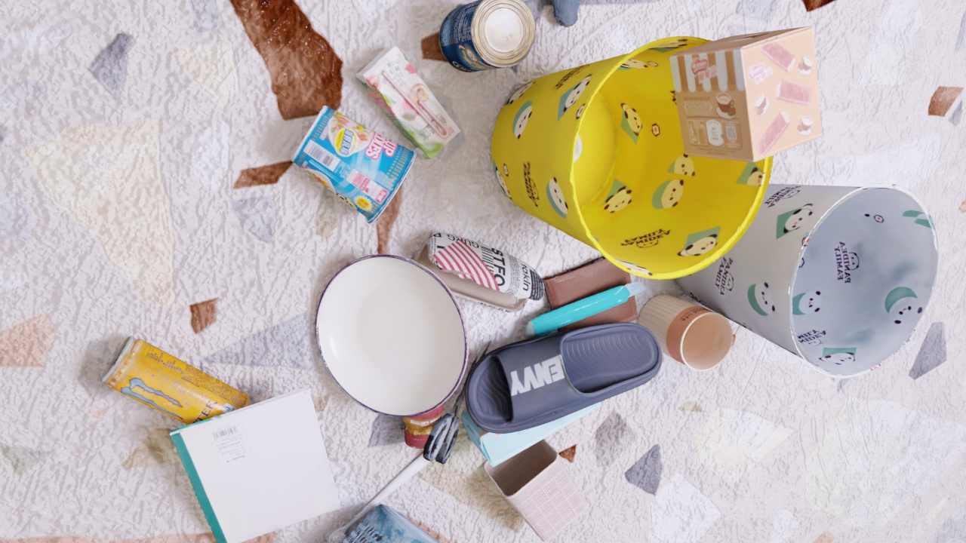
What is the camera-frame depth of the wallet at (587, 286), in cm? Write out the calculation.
Edge pixels: (545, 292), (632, 280)
Physical size across the view ~ 11.9 cm
Size in pixels = sqrt((632 - 545)**2 + (292 - 280)**2) = 88 px
Focal length ~ 690 px
Depth = focal length * physical size / size in pixels = 690 * 11.9 / 88 = 93.3 cm
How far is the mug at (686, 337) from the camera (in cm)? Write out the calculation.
Edge pixels: (642, 307), (728, 352)
Physical size across the view ~ 13.5 cm
Size in pixels = sqrt((728 - 642)**2 + (352 - 307)**2) = 97 px
Depth = focal length * physical size / size in pixels = 690 * 13.5 / 97 = 96.0 cm
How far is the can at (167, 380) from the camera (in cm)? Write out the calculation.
Edge pixels: (125, 341), (248, 404)
Physical size across the view ~ 15.1 cm
Size in pixels = sqrt((248 - 125)**2 + (404 - 341)**2) = 138 px
Depth = focal length * physical size / size in pixels = 690 * 15.1 / 138 = 75.5 cm
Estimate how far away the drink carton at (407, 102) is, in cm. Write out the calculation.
Edge pixels: (374, 58), (442, 148)
Physical size across the view ~ 12.8 cm
Size in pixels = sqrt((442 - 374)**2 + (148 - 58)**2) = 113 px
Depth = focal length * physical size / size in pixels = 690 * 12.8 / 113 = 78.2 cm
